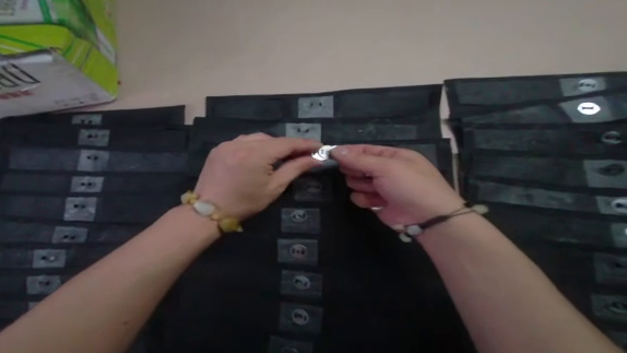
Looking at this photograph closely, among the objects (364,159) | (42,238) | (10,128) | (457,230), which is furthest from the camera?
(10,128)

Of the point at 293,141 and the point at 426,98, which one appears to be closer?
the point at 293,141

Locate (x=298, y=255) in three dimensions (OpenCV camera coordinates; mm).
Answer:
(-17, 105, 357)

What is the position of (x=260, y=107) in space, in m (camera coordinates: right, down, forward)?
(-0.063, -0.110, 0.405)

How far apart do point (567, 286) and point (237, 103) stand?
0.398 metres

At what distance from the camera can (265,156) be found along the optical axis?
276 millimetres

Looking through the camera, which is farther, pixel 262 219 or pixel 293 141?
pixel 262 219

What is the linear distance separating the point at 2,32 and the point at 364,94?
39.4 cm

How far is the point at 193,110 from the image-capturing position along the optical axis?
0.404 m

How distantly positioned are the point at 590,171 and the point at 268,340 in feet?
1.231

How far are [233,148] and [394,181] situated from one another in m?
0.131

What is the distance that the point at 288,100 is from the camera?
40.7cm

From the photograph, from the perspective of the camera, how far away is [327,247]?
0.356 meters

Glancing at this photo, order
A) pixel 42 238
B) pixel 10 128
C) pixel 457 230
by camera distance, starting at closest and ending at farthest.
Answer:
1. pixel 457 230
2. pixel 42 238
3. pixel 10 128

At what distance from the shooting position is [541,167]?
39.4cm

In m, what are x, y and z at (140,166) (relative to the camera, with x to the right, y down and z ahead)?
(-0.208, -0.016, 0.386)

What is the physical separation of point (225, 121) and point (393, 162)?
8.20 inches

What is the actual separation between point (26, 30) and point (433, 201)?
0.435 meters

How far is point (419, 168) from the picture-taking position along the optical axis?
0.990ft

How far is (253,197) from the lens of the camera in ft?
0.932

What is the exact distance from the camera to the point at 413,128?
16.01 inches

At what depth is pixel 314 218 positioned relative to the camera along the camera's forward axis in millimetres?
368

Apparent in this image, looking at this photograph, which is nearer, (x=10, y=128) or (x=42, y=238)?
(x=42, y=238)
